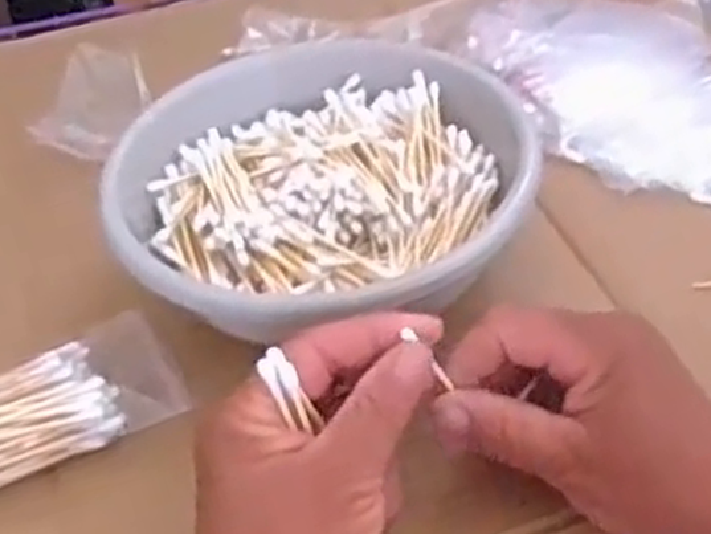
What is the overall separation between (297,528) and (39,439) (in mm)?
149

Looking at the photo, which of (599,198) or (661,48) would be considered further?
(661,48)

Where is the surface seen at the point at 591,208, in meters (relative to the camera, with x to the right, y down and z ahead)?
(0.123, -0.030, 0.513)

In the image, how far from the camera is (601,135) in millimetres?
546

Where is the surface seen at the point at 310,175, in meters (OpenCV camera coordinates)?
(-0.020, -0.043, 0.485)

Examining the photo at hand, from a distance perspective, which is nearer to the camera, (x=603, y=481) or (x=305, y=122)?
(x=603, y=481)

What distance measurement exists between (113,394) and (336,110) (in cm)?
17.3

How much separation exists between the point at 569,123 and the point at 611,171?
0.050m

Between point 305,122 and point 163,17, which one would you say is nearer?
point 305,122

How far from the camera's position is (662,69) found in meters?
0.579

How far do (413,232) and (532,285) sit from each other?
0.062 m

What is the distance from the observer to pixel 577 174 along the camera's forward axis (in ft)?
1.717

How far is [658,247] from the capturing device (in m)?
0.492

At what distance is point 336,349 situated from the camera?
1.173 feet

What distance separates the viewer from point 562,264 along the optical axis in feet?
1.568

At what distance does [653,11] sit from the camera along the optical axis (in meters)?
0.642

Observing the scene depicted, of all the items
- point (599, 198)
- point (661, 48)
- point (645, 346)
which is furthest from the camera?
point (661, 48)

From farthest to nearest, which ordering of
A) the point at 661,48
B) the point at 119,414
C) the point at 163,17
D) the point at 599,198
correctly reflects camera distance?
1. the point at 163,17
2. the point at 661,48
3. the point at 599,198
4. the point at 119,414

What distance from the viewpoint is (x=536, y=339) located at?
35.7cm

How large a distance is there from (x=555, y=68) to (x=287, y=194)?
0.635 ft

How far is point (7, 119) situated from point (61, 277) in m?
0.111

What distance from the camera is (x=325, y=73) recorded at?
53.2 cm

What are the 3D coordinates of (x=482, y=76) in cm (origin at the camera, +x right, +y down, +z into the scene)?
(6.3, -9.4, 49.0)
